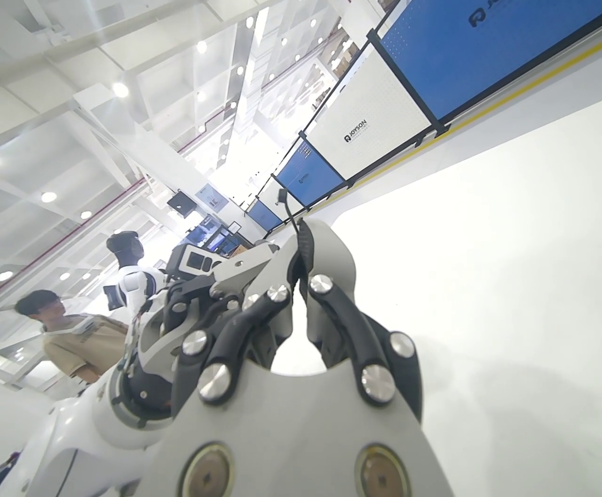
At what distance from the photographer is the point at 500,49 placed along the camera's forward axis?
154.6 cm

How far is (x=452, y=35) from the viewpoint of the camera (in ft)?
5.250

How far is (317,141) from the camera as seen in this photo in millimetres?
2941

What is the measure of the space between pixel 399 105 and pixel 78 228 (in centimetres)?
836.0

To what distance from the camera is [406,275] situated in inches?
12.24

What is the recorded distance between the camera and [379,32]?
1.813 m

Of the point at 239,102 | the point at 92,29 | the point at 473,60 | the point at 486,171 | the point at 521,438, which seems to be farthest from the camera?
the point at 239,102

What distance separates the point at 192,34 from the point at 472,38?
18.149ft

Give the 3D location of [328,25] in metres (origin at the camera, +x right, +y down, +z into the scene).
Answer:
(0.736, -6.708, 6.677)

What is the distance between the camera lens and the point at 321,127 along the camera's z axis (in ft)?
8.997

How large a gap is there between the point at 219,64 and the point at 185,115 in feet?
5.289

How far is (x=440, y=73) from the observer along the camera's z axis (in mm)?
1803

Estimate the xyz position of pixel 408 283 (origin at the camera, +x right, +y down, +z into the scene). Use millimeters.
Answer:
(145, 65, 297)

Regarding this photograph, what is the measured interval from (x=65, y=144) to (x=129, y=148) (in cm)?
172.2

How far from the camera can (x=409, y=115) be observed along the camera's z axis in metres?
2.162

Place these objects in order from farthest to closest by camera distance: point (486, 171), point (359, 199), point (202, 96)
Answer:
point (202, 96) > point (359, 199) > point (486, 171)

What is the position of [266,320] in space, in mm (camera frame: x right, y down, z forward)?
(-15, 33, 83)

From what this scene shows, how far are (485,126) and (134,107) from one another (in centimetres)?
644.3

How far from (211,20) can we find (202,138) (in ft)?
8.856

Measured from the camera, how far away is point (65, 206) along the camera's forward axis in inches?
210.17

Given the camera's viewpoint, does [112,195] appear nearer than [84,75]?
No

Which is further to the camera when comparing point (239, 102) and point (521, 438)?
point (239, 102)

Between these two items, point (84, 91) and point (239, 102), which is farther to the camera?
point (239, 102)
